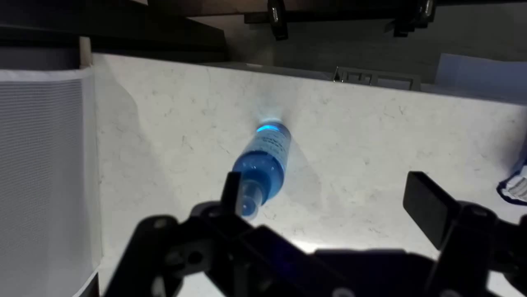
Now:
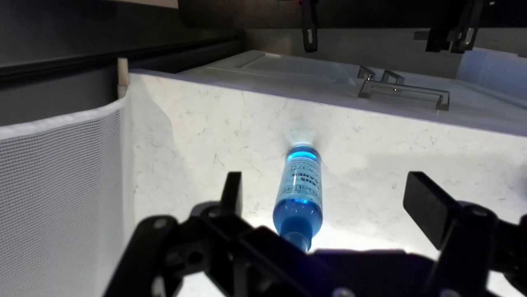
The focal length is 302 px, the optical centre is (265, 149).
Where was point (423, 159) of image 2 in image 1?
[394, 131]
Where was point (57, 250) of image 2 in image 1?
[0, 228]
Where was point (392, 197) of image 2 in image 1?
[366, 173]
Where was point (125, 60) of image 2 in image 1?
[87, 39]
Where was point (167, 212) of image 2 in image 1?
[135, 203]
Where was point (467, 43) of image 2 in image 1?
[427, 15]
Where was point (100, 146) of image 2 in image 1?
[53, 116]
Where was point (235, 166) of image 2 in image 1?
[204, 148]
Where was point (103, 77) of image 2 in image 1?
[63, 56]
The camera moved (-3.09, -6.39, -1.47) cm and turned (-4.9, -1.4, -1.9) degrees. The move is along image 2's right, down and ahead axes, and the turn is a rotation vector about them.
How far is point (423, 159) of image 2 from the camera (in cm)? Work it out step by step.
In image 1: (394, 131)
Lens distortion: small
With the camera's turn undone = (394, 131) rotated by (4.9, 1.4, 1.9) degrees = (405, 109)
Shift in y = 109 - 159 = -50 px
Pixels from centre = 109 - 149 = -40 px
Depth = (focal length * move down - pixels from centre * move ahead) / shift = (302 * (-6.39) - (-40) * (-1.47)) / (-50) = (-1929.78 - 58.8) / (-50) = -1988.58 / (-50) = 39.8 cm
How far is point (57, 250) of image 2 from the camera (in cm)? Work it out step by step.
In image 1: (0, 228)
Lens distortion: small
With the camera's turn undone = (0, 228) rotated by (4.9, 1.4, 1.9) degrees = (15, 191)
Shift in y = 191 - 250 = -59 px
Pixels from centre = 191 - 149 = 42 px
Depth = (focal length * move down - pixels from centre * move ahead) / shift = (302 * (-6.39) - 42 * (-1.47)) / (-59) = (-1929.78 - (-61.74)) / (-59) = -1868.04 / (-59) = 31.7 cm
